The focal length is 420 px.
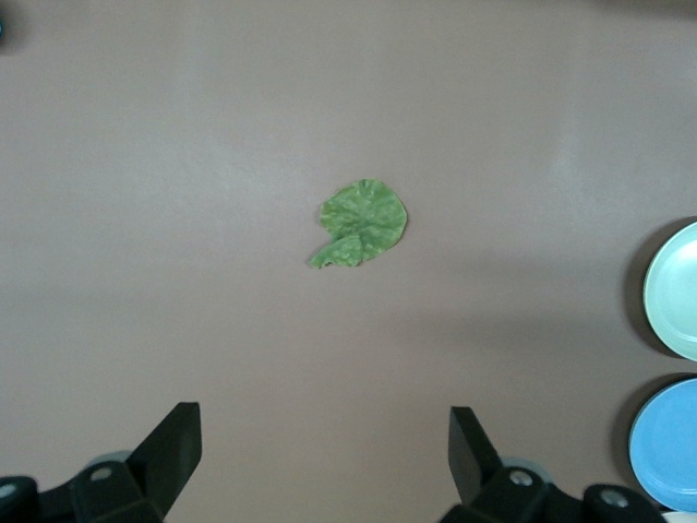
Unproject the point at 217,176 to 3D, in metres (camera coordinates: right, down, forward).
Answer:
(-0.183, -0.119, 0.594)

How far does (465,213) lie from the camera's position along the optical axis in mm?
580

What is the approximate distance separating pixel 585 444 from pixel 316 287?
17.68 inches

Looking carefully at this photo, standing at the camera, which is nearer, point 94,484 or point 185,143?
point 94,484

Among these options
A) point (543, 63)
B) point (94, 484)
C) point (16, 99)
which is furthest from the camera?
point (16, 99)

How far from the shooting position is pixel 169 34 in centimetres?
58.1

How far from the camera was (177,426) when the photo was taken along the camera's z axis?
134 millimetres

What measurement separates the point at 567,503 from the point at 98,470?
0.390 feet

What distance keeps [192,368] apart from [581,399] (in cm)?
56.5

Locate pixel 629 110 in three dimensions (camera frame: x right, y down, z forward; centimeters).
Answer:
(37.4, -20.0, 55.6)

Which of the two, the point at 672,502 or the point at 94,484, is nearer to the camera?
the point at 94,484

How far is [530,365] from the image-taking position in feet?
1.947

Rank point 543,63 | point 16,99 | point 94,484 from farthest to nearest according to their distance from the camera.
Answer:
1. point 16,99
2. point 543,63
3. point 94,484

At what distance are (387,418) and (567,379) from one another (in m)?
0.263

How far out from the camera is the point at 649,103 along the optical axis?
55.4cm

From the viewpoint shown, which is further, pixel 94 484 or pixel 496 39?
pixel 496 39

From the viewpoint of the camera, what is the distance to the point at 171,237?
0.606 metres

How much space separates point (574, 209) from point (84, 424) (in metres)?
0.781

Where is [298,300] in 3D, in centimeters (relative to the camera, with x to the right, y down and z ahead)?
(-7.1, 5.6, 60.4)

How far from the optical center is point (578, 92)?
1.830 ft

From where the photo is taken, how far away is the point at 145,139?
23.43 inches

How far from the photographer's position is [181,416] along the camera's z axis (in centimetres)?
14.1

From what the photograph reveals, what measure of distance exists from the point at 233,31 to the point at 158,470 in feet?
1.961
